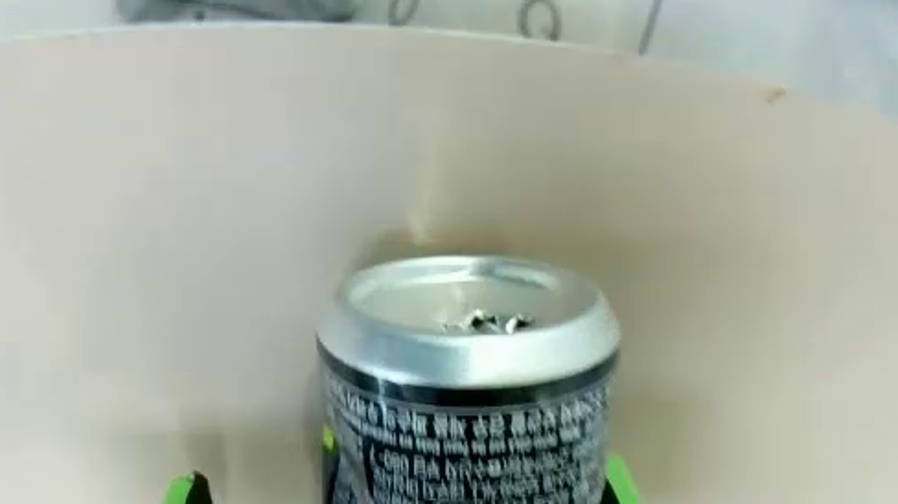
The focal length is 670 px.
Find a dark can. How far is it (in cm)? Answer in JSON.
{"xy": [466, 366], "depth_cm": 9.3}
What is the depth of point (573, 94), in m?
0.122
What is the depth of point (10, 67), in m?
0.122
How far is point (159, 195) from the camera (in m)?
0.131
